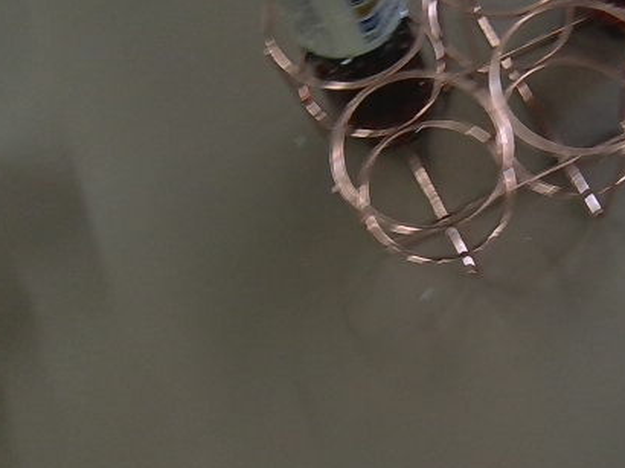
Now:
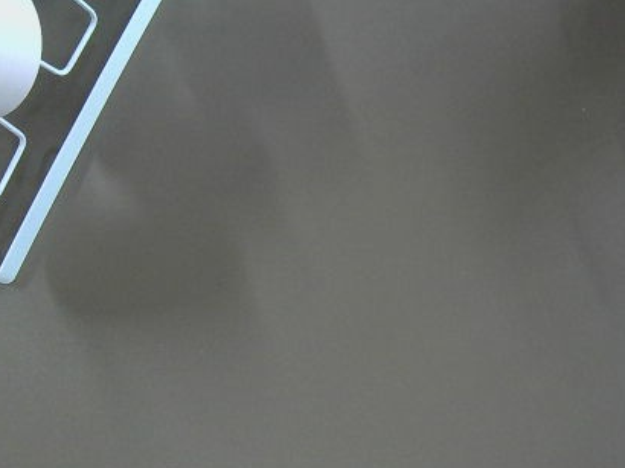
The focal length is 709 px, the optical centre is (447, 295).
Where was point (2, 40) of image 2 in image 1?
out of view
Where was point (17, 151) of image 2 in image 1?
out of view
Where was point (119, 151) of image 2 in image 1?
out of view
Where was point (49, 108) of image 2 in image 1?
out of view
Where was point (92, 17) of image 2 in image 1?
out of view
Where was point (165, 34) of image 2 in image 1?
out of view
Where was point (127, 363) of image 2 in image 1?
out of view
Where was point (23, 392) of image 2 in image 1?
out of view
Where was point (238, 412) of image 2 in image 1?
out of view
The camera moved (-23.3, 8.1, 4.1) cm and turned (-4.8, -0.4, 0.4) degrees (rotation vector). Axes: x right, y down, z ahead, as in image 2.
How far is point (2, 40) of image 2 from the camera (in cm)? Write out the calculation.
Same point in image 1: out of view, so can't triangulate
Depth ≈ 32.8 cm
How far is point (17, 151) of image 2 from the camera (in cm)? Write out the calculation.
Same point in image 1: out of view, so can't triangulate
Depth ≈ 42.4 cm
